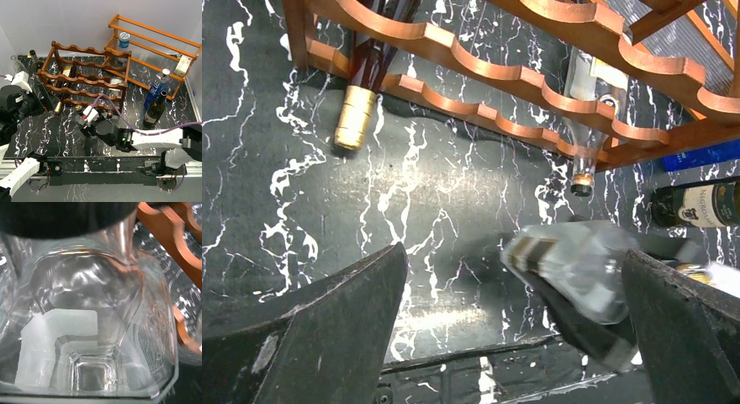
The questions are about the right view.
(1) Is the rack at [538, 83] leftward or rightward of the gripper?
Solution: It's right for the rack at [538, 83].
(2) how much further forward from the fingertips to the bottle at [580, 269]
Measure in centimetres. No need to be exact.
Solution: 7 cm from the fingertips.
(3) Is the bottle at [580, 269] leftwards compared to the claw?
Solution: Nope
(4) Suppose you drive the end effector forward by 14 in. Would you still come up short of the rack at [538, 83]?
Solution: Nope
